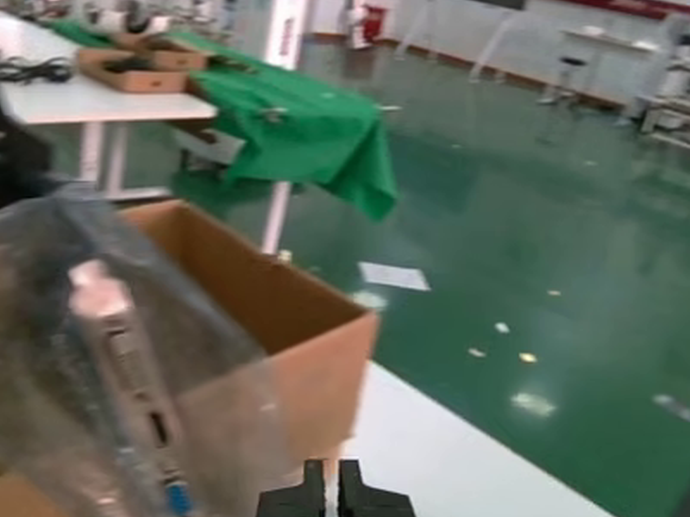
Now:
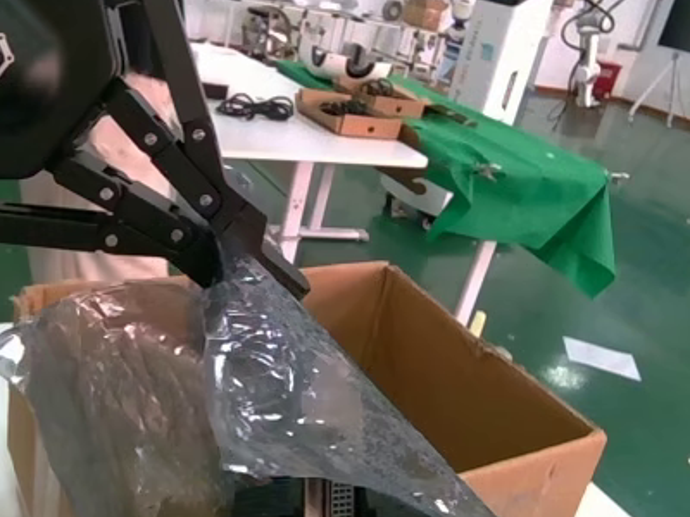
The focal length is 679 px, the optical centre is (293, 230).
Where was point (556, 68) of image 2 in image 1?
[327, 13]
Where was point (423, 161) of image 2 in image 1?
[211, 110]
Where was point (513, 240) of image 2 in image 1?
[304, 178]
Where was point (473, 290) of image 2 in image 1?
[274, 230]
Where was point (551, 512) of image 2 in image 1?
[341, 384]
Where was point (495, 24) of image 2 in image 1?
out of view
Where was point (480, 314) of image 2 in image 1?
[284, 252]
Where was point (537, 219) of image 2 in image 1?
[321, 155]
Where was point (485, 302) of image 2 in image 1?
[288, 241]
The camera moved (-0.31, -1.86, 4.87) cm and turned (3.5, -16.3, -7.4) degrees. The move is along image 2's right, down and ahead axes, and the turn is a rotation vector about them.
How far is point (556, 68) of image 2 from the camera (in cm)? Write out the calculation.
Same point in image 1: (327, 13)
Lens distortion: small
Without the rotation = (327, 13) rotated by (-3.5, 16.3, 7.4) degrees = (553, 65)
Parallax in x = 553 - 556 = -3 px, too small to triangulate
Depth ≈ 651.6 cm
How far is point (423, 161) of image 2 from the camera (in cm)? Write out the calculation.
Same point in image 1: (211, 110)
Lens distortion: small
Without the rotation = (211, 110) rotated by (-3.5, 16.3, 7.4) degrees = (419, 155)
Parallax in y = 155 - 161 = -6 px, too small to triangulate
Depth ≈ 165.3 cm
